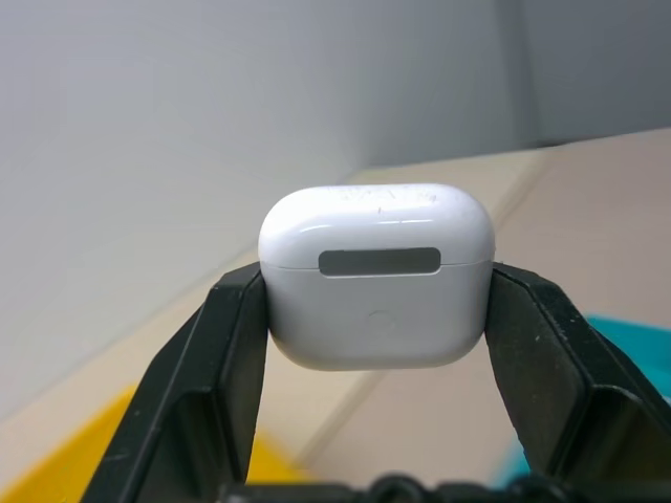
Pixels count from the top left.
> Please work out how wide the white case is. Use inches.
Probably around 1.8 inches.
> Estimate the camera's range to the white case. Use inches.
That's 3.3 inches.
